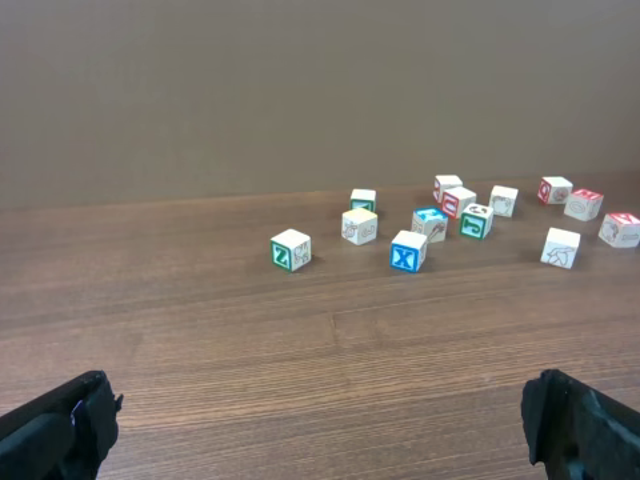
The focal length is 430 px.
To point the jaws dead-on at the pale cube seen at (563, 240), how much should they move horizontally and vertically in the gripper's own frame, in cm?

24.8cm right / 12.6cm down

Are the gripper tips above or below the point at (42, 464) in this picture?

Above

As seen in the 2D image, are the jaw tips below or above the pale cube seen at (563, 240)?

Below

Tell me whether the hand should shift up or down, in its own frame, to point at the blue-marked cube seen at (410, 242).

Down

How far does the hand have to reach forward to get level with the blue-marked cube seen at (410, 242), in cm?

About 33.0cm

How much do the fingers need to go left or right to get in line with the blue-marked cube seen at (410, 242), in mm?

86mm right

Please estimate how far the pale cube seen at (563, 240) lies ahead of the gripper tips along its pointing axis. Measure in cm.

About 33.4cm

